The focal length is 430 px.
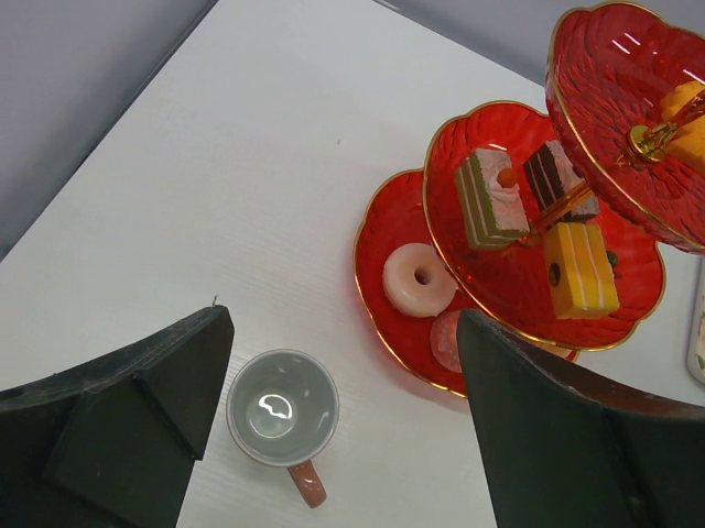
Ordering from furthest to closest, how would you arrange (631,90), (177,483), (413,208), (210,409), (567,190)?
(413,208) → (567,190) → (631,90) → (210,409) → (177,483)

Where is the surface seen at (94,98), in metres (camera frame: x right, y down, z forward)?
(-0.245, -0.159, 0.397)

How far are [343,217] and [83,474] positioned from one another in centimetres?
36.6

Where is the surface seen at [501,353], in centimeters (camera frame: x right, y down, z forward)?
(3.5, 2.1, 10.3)

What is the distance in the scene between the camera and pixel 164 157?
39.6cm

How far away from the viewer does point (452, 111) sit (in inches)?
20.47

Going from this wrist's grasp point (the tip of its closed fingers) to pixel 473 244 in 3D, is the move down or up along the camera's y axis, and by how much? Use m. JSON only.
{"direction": "up", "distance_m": 0.033}

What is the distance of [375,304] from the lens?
0.38 meters

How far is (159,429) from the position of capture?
0.314 ft

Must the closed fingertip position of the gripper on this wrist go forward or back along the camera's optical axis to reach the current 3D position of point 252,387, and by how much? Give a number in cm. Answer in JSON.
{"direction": "forward", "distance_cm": 12.7}

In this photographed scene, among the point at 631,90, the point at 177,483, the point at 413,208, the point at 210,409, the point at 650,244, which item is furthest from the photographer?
the point at 413,208

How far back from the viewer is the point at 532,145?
34.6 cm

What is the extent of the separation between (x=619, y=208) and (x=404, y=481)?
0.864 feet

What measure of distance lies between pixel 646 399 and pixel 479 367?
51mm

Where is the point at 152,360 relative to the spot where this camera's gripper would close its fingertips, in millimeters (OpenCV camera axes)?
(-40, 4, -56)

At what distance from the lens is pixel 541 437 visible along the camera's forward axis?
0.266 ft

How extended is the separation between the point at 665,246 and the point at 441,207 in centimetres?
40.2

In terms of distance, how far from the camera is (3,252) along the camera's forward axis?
0.34 m

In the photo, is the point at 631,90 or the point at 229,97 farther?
the point at 229,97

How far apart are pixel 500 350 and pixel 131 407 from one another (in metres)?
0.08

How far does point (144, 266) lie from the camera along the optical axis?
14.01 inches

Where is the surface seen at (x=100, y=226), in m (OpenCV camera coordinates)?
(-0.215, -0.035, 0.358)

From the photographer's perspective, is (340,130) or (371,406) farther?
(340,130)

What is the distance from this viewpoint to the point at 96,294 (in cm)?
33.8

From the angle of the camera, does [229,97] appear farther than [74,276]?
Yes

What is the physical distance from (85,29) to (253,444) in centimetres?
38.1

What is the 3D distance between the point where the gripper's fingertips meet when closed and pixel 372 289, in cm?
23.4
